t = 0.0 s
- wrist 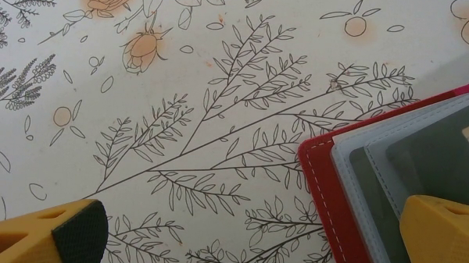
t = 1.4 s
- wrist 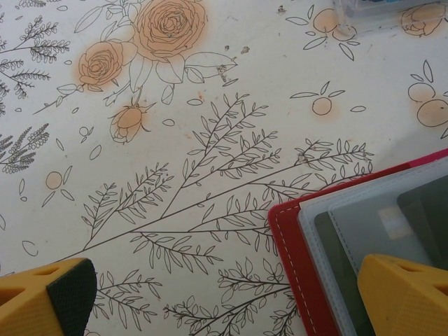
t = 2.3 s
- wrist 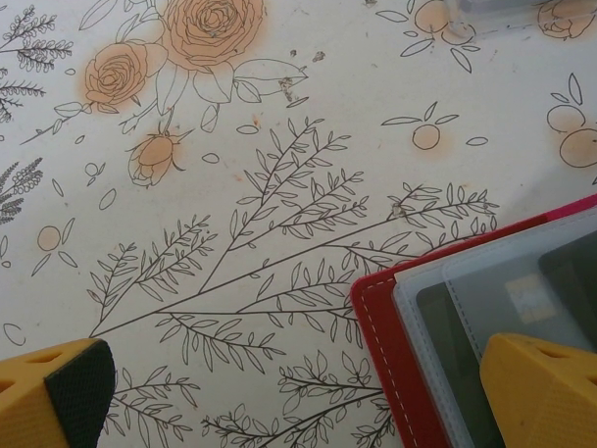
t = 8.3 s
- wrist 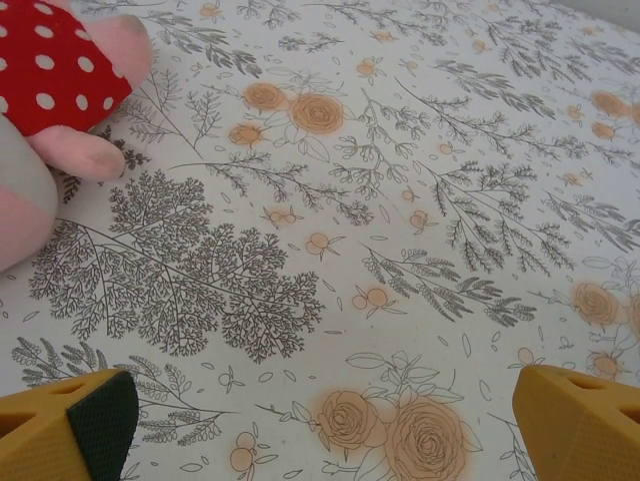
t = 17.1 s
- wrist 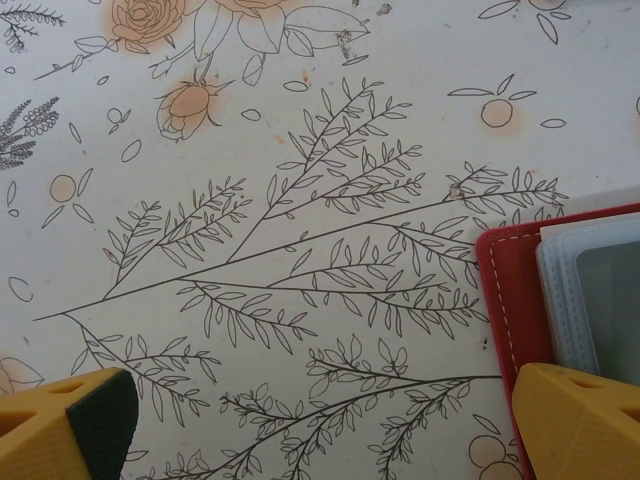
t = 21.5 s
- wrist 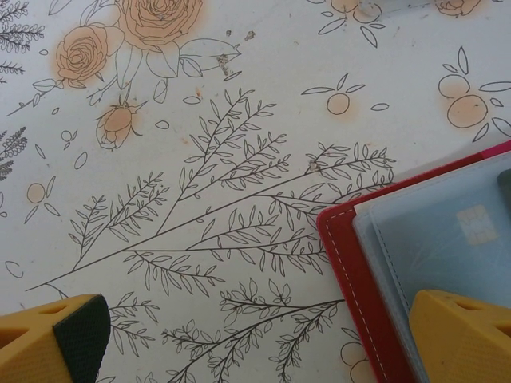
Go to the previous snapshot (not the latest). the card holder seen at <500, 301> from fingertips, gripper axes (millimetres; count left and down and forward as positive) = (-45, -14, 15)
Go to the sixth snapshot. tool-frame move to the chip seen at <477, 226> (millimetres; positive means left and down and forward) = (-67, -21, 13)
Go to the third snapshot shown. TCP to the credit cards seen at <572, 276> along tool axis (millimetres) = 11
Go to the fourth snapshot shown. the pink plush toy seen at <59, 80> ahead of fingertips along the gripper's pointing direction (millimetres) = 149
